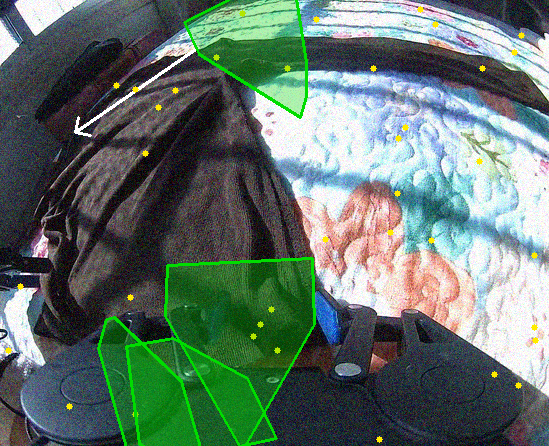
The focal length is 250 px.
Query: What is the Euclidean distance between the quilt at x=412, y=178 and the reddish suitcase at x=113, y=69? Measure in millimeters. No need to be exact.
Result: The vector from the quilt at x=412, y=178 to the reddish suitcase at x=113, y=69 has a length of 773mm.
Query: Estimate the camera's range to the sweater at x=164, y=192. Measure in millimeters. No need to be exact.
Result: The distance from the camera to the sweater at x=164, y=192 comes out to 232mm.
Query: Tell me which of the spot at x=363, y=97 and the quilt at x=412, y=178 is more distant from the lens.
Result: Checking the spot at x=363, y=97 against the quilt at x=412, y=178, the farther from the camera turns out to be the spot at x=363, y=97.
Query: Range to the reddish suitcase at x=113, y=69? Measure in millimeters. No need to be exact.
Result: From where the picture was taken, the reddish suitcase at x=113, y=69 is about 499mm away.
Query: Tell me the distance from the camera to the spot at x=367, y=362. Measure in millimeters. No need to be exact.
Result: The spot at x=367, y=362 is at a depth of 59mm.
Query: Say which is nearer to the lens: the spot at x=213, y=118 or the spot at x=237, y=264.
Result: Between the spot at x=213, y=118 and the spot at x=237, y=264, the one closer to the camera is the spot at x=237, y=264.
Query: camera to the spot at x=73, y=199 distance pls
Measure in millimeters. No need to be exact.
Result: The scene depth at the spot at x=73, y=199 is 293mm.
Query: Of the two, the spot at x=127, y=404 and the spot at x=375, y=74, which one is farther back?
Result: Of the spot at x=127, y=404 and the spot at x=375, y=74, the more distant from the viewpoint is the spot at x=375, y=74.
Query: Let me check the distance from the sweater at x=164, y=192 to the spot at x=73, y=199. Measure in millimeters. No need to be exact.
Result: The distance separating the sweater at x=164, y=192 and the spot at x=73, y=199 is roughly 201mm.
